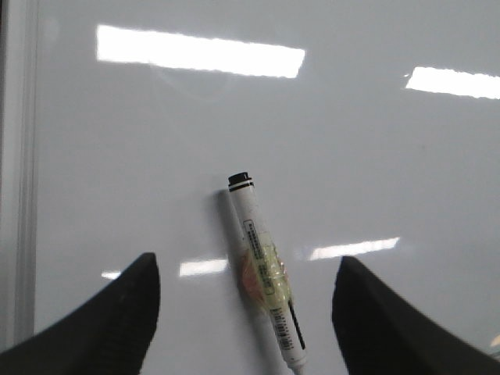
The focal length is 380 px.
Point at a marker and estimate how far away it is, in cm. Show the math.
Pixel: (268, 267)
Endpoints: (257, 277), (283, 269)
Apparent span = √((283 - 257)² + (277 - 269)²) = 27 px
Physical span ≈ 1.7 cm
Depth = focal length · physical span / apparent span = 380 · 1.7 / 27 = 23.9 cm
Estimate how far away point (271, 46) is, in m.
0.288
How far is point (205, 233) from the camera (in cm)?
24.4
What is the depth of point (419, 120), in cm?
34.1
